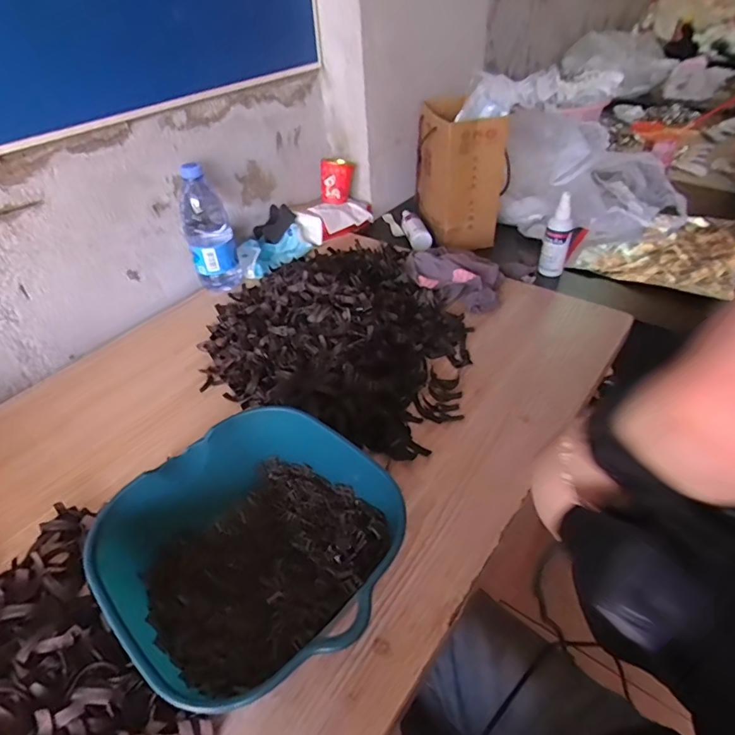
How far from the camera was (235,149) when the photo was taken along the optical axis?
797 mm

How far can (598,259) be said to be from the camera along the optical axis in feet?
2.70

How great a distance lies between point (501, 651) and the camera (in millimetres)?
520

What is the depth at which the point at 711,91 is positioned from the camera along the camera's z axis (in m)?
1.52

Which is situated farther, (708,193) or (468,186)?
(708,193)

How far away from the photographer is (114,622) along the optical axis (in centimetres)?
32.3

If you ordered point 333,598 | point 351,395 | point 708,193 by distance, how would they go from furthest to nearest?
1. point 708,193
2. point 351,395
3. point 333,598

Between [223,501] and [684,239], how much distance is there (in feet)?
2.83

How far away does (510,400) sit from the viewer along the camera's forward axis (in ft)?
1.87

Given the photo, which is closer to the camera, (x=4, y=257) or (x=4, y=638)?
(x=4, y=638)

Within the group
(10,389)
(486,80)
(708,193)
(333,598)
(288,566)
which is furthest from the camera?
(708,193)

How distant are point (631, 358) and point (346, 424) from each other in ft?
1.51

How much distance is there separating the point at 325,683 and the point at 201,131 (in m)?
0.73

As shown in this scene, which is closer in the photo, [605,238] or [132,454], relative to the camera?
[132,454]

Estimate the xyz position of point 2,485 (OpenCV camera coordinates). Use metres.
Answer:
(-0.397, 0.128, 0.526)

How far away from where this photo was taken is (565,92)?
1216 millimetres

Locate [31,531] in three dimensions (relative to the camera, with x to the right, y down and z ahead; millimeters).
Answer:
(-324, 159, 468)

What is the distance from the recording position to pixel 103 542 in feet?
1.23

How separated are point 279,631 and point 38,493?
34.3 centimetres

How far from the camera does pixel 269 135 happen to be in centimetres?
84.1

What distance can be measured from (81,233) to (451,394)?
53.2 cm

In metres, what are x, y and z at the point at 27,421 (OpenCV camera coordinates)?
(-0.429, 0.068, 0.610)

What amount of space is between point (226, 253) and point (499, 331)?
0.44 meters
